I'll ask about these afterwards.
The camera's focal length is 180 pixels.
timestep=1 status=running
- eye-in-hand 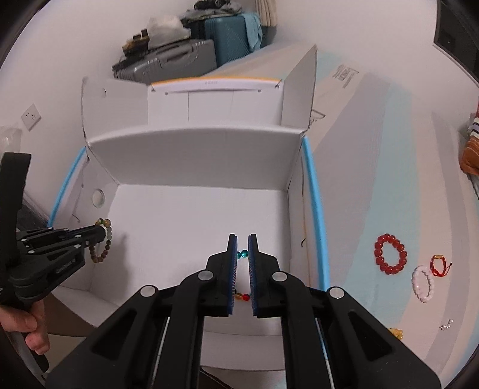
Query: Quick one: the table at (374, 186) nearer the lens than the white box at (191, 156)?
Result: No.
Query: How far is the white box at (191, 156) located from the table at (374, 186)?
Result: 13.5in.
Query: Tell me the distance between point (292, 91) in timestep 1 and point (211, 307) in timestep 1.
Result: 13.2in.
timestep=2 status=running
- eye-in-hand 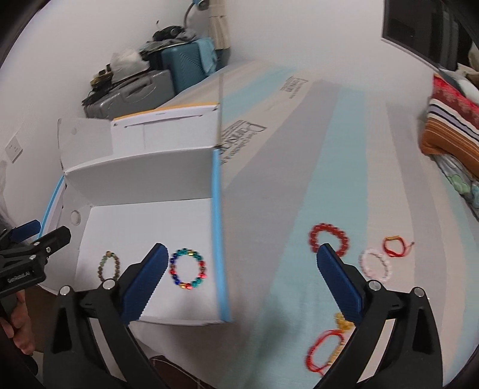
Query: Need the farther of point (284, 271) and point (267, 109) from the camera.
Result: Point (267, 109).
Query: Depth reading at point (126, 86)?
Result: 23.5in.
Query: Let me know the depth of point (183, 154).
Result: 10.5in.
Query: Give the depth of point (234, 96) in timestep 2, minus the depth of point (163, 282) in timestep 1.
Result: 19.3in.
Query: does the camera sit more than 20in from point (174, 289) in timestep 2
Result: No.
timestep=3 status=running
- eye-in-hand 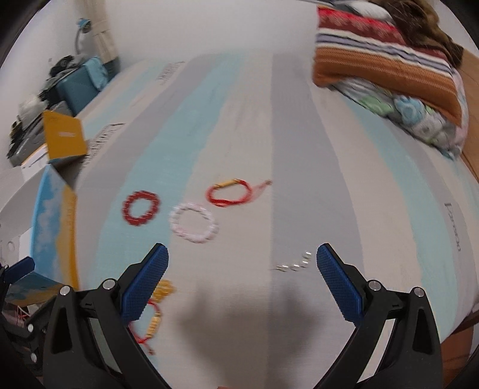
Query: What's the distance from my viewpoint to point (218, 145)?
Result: 15.2in.
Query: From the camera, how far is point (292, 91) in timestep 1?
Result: 11.2in.
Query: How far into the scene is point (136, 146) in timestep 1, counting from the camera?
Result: 8.9in.
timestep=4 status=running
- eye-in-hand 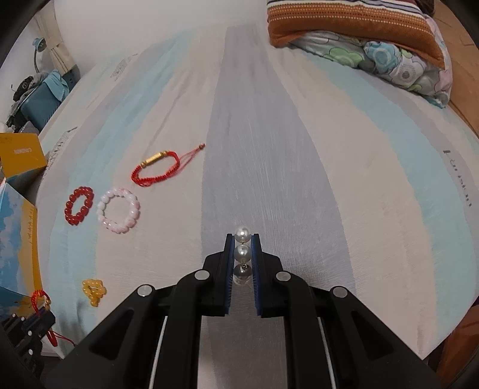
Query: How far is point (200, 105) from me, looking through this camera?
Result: 12.4in.
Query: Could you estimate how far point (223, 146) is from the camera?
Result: 9.6in.
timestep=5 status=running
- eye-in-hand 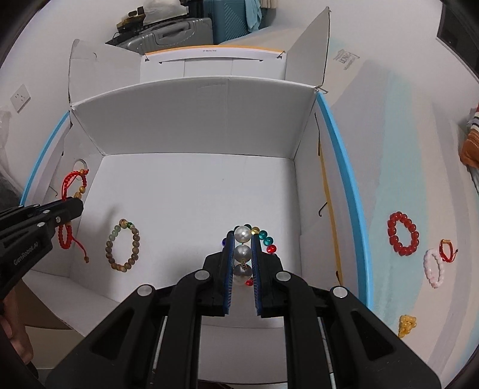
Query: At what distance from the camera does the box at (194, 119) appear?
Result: 8.0in.
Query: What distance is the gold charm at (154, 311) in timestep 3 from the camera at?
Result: 7.6in.
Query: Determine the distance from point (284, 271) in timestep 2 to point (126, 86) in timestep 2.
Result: 36.0in.
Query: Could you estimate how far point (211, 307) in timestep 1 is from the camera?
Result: 2.4in.
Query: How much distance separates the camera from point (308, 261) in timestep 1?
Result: 6.2in.
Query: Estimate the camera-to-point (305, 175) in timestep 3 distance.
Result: 13.0in.
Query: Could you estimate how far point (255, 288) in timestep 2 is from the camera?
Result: 9.8in.
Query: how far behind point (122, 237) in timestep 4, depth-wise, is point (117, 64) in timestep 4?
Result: 16.9in.
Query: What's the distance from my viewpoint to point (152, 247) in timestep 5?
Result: 7.6in.
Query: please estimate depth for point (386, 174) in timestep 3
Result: 13.2in.
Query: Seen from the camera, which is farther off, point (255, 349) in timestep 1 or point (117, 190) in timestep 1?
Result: Point (117, 190) in timestep 1.
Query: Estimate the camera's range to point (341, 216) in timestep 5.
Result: 4.5in.
